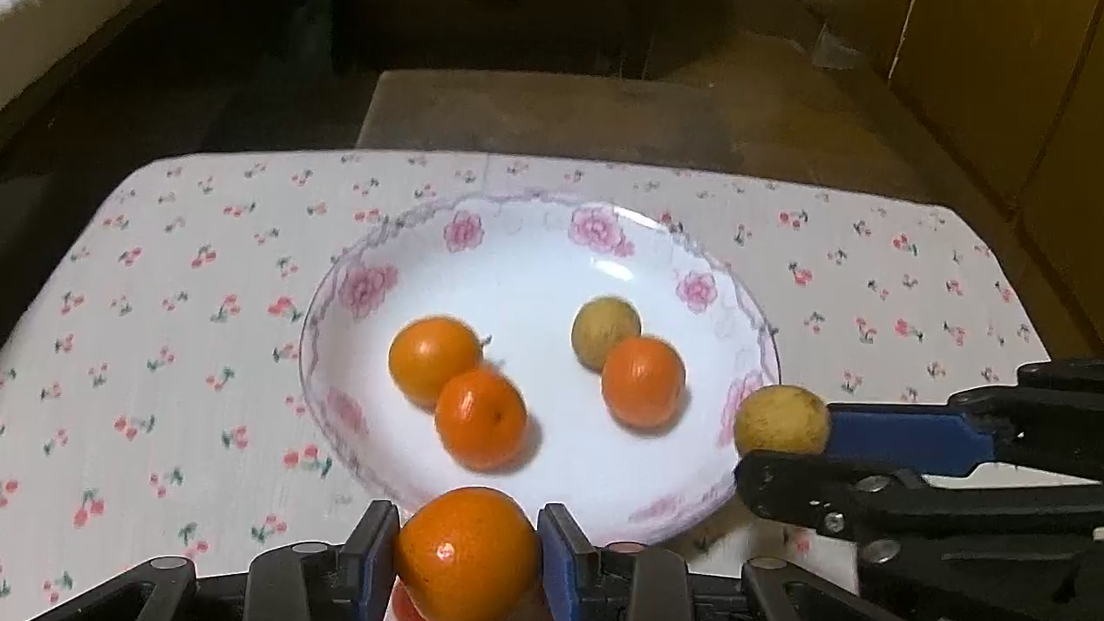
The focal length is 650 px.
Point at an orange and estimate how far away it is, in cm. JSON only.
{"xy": [466, 551], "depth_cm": 13.4}
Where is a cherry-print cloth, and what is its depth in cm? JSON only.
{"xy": [137, 421], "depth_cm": 25.3}
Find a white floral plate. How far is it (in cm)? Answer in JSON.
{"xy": [515, 263], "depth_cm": 30.6}
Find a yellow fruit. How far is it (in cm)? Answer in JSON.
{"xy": [781, 417], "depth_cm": 16.0}
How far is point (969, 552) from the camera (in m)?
0.082
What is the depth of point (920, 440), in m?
0.144
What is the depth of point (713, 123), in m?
0.457
